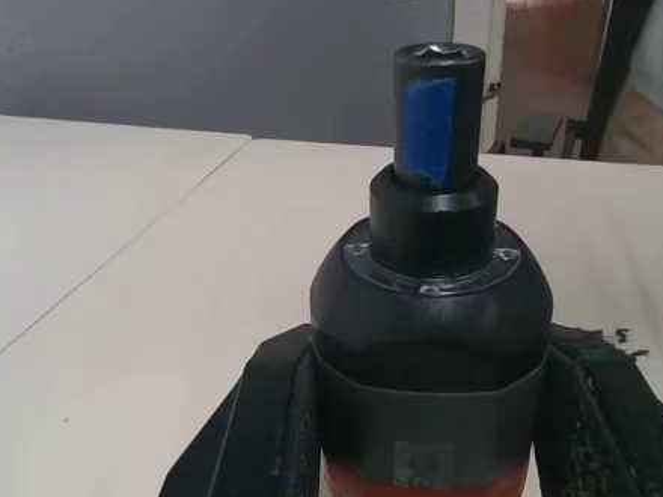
Measure the straight-line distance from the spot at (68, 300) to the spot at (434, 185). Use centimetres. Number only.
=> 32.2
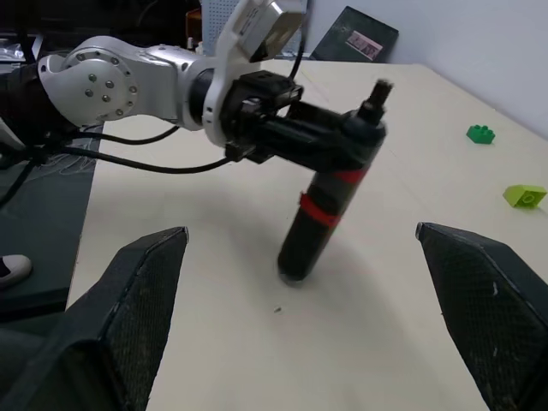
Measure the straight-line distance from the spot at (360, 162) to the spot at (351, 172). Use centimetres. Number only.
=> 0.9
